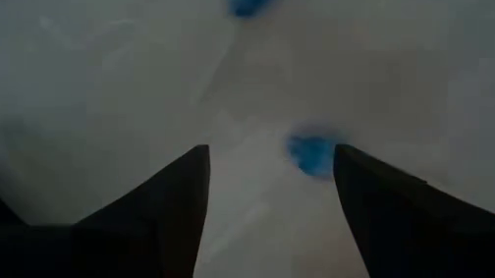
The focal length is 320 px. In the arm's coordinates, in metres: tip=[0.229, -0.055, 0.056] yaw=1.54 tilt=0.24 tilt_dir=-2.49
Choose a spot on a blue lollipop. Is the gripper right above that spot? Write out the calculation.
Blue lollipop: at (310, 152)
Going straight down, the gripper lands at: (283, 120)
Gap right in the image ≈ 0.015 m
Gap up in the image ≈ -0.018 m
Image right, in the arm's axes = (cos(yaw), sin(yaw)) = (cos(1.54), sin(1.54)) = (0.031, 1.000)
Image up, in the arm's axes = (-sin(yaw), cos(yaw)) = (-1.000, 0.031)
Move = gap right × image right + gap up × image up = 0.015 × (0.031, 1.000) + (-0.018) × (-1.000, 0.031) = (0.018, 0.014) m
Target = tip + move = (0.229, -0.055) + (0.018, 0.014) = (0.247, -0.041) m
Length of the move = √(0.018² + 0.014²) = 0.023 m
Lined up (within 0.02 m)? 0.023 ≥ 0.02, so no
